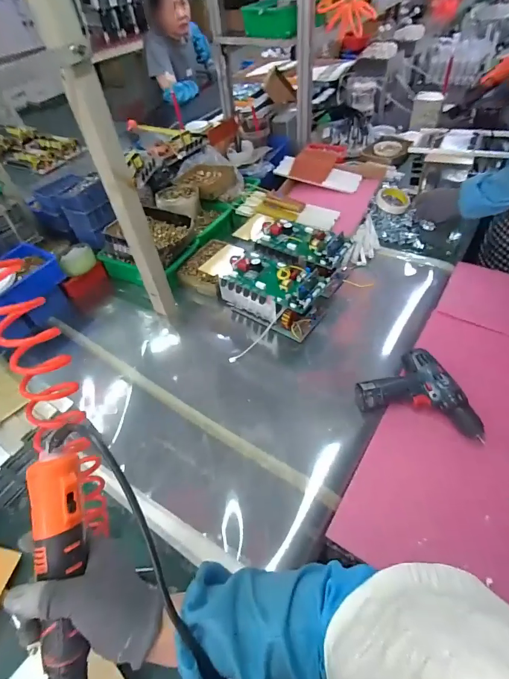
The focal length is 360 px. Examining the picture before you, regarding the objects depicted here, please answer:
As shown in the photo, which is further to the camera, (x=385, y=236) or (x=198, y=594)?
(x=385, y=236)

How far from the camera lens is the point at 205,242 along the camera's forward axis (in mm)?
1053

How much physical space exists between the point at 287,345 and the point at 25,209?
881 mm

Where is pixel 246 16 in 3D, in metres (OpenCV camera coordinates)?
(-0.025, -1.062, 1.179)

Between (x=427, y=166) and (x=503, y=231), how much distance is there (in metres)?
0.312

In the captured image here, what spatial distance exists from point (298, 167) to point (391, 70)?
0.862 metres

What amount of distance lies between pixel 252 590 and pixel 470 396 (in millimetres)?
757

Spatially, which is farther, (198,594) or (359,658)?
(198,594)

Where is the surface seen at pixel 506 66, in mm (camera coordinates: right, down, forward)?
(830, -898, 1180)

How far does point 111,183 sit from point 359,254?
0.648m

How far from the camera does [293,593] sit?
34.1cm

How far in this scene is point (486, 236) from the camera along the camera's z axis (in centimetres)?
117.9

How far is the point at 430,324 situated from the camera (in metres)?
0.893

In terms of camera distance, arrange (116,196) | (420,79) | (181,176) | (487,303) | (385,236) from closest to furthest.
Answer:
(116,196) → (487,303) → (385,236) → (181,176) → (420,79)

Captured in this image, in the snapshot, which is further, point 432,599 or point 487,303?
point 487,303

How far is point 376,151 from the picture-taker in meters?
1.404

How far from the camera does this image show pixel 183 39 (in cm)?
212.6

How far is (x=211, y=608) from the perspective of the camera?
32.1cm

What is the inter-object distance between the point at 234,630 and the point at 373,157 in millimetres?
1498

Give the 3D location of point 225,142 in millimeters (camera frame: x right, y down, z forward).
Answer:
(-109, -732, 1333)

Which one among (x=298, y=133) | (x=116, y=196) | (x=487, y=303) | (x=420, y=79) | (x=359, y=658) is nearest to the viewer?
(x=359, y=658)

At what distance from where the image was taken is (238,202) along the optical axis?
3.706 ft

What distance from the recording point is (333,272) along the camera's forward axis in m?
0.964
